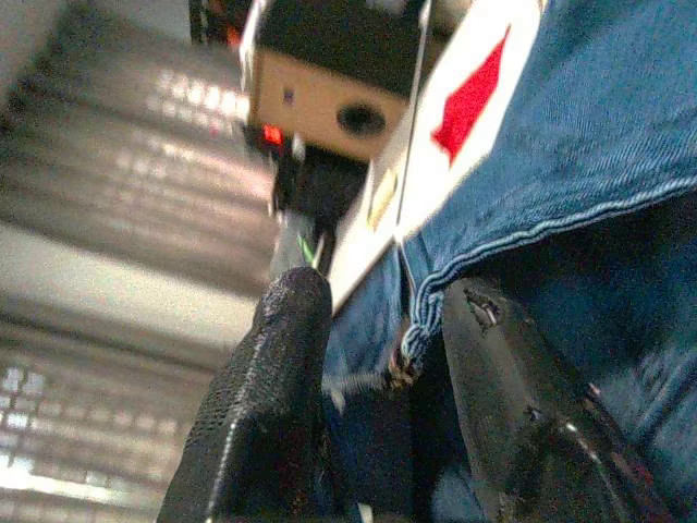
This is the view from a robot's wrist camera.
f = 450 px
distance camera pixel (x=265, y=321)
(in cm)
7

How far off is pixel (x=557, y=376) from pixel (x=553, y=137) in cm?
8

Pixel (x=476, y=140): more than 97 centimeters from the lens or not? Write 1 for yes and 0 for no.
0

